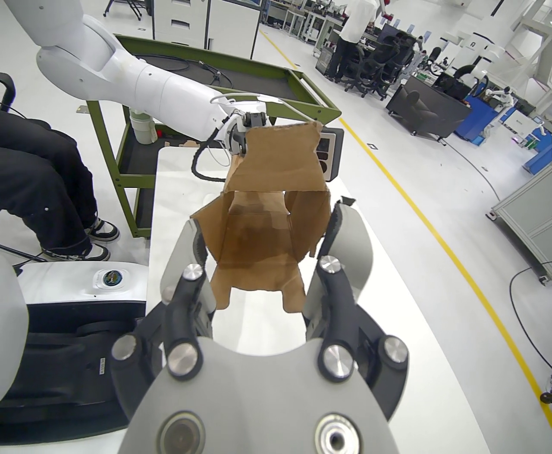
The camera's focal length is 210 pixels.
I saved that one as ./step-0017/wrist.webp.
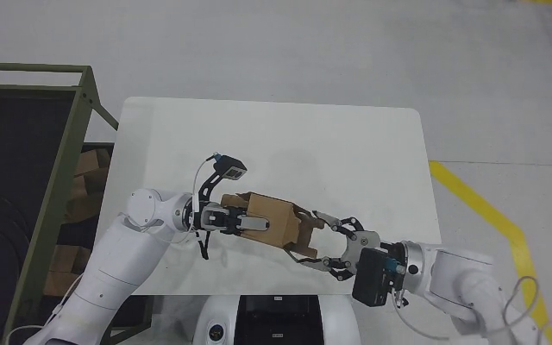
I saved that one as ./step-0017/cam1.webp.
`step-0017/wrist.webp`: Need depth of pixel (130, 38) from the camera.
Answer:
~0.62m
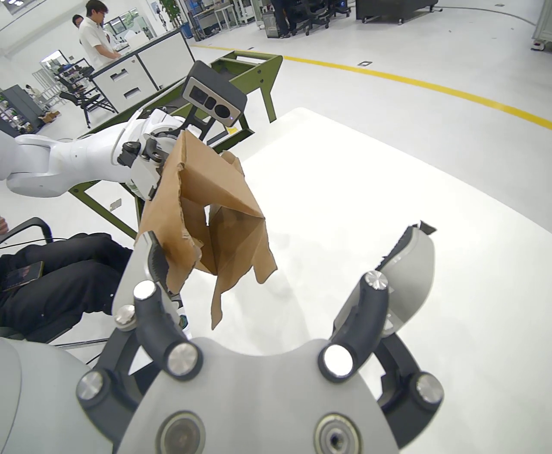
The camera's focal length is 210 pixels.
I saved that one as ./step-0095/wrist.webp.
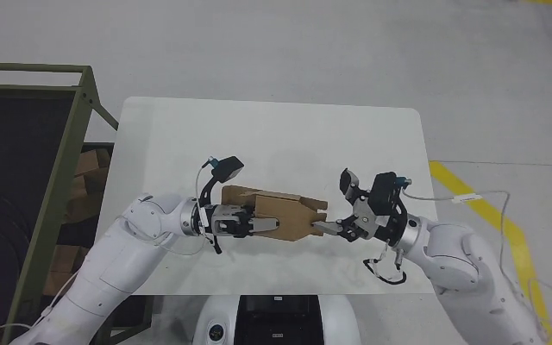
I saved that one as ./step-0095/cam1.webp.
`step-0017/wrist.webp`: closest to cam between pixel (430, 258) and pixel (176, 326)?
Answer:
Pixel (176, 326)
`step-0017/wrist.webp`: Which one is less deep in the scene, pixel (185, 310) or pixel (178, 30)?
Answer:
Pixel (185, 310)
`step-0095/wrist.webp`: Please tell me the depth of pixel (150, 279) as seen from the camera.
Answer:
~0.09m
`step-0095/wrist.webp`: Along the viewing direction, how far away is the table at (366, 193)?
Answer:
~0.44m
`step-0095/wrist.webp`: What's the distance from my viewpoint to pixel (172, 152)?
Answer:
~0.17m
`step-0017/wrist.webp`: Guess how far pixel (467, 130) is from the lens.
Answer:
~3.77m
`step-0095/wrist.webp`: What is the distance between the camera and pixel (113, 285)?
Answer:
~0.70m
